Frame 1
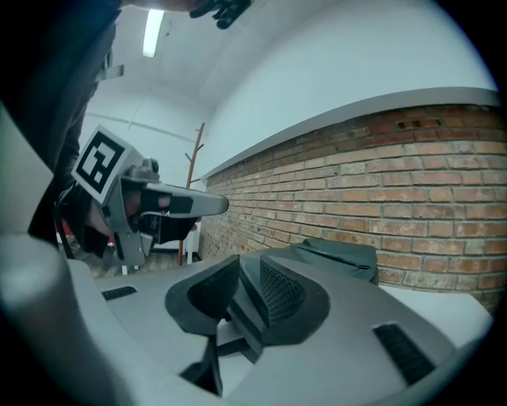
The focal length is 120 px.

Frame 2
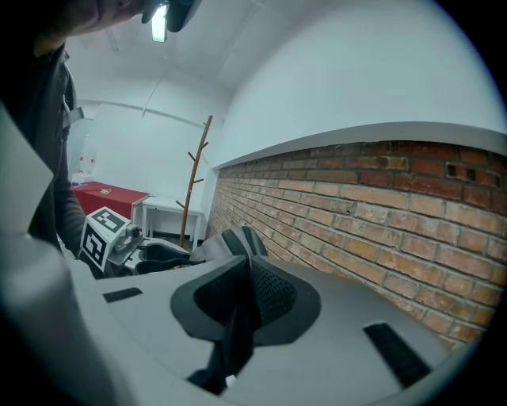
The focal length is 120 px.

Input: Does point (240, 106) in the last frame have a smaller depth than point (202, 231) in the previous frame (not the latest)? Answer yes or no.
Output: Yes.
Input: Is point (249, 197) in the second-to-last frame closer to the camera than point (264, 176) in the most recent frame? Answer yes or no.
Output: No.
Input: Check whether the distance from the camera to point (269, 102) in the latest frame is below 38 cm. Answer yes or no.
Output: No.
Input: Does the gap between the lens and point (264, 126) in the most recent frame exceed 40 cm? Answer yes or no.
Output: Yes.
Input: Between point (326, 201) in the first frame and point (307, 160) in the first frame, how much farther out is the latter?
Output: 10.6 cm.
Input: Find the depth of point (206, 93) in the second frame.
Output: 171.6 cm.
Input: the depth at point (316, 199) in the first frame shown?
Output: 55.1 cm.
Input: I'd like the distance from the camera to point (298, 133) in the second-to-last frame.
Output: 60.8 cm.
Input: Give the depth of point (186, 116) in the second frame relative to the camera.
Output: 167.3 cm.
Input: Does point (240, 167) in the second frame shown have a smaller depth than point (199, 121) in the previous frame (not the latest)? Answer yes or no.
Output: Yes.
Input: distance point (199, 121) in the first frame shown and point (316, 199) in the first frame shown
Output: 252.9 cm.
